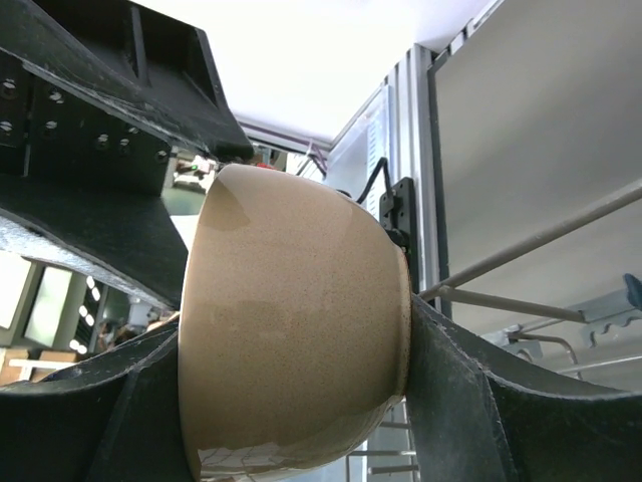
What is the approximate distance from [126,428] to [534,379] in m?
0.073

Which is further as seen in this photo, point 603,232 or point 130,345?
point 603,232

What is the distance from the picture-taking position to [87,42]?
13.2cm

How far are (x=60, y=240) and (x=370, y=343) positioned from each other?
104 mm

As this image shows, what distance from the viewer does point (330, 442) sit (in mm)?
107

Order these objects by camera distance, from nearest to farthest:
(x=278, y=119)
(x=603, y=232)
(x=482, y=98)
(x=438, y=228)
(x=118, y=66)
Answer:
1. (x=118, y=66)
2. (x=603, y=232)
3. (x=482, y=98)
4. (x=438, y=228)
5. (x=278, y=119)

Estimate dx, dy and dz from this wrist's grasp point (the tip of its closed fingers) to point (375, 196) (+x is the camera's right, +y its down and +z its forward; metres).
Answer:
(0.080, -0.087, 0.403)

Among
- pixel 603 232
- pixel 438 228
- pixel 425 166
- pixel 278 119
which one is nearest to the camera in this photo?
pixel 603 232

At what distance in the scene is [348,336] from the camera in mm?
105

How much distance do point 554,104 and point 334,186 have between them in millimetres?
457

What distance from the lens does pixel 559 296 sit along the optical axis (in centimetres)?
28.0

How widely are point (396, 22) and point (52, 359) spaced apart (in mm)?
3274

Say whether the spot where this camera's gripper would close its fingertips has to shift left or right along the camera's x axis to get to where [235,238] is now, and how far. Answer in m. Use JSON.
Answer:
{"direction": "left", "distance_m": 0.019}

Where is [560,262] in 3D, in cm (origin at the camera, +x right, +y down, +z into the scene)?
(17.4, 1.3, 28.4)

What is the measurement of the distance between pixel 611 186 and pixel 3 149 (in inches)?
13.03

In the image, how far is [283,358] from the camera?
3.89 inches

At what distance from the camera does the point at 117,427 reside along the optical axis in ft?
0.213

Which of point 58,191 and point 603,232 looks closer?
point 58,191

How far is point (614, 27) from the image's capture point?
0.911 ft

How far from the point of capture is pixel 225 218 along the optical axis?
0.357ft

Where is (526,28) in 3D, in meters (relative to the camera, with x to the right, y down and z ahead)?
(0.189, -0.199, 0.358)

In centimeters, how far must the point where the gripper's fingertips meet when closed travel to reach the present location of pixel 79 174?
10.7

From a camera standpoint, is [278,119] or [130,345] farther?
[278,119]

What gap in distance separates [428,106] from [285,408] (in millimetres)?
493

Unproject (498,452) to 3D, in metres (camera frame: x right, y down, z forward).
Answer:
(0.029, 0.034, 0.064)

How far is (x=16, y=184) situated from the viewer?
14.5cm

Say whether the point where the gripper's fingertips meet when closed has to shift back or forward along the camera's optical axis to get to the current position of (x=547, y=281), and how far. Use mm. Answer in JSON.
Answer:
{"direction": "forward", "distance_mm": 142}
